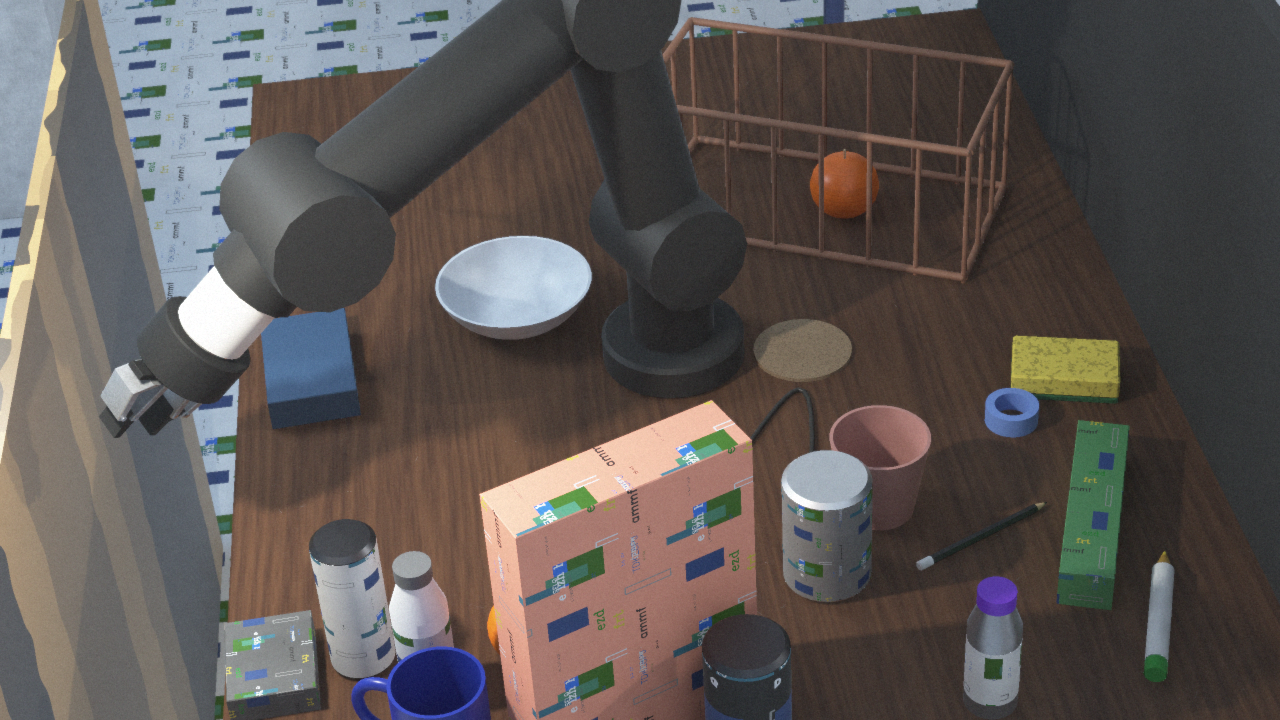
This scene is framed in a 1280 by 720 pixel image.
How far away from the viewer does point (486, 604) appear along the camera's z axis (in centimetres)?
184.5

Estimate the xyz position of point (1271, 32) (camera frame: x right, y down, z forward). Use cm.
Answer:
(48.1, -24.9, 166.8)

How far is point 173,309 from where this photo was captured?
1762 mm

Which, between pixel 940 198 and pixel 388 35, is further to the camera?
pixel 388 35

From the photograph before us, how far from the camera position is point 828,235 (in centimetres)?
225.0

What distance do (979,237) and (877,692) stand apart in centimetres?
62.1

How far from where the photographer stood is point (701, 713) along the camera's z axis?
1.72 meters

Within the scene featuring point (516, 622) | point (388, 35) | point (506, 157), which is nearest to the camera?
point (516, 622)

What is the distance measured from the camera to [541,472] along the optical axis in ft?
5.14

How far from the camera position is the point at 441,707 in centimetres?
172.5

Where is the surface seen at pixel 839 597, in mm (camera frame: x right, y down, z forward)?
(166, 197, 1817)

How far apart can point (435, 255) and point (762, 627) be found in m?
0.76

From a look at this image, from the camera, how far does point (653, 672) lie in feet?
5.46

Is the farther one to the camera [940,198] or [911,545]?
[940,198]

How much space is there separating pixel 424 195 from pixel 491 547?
84.6 centimetres

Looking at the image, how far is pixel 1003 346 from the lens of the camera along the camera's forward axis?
208.7cm

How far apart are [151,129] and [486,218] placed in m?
1.74
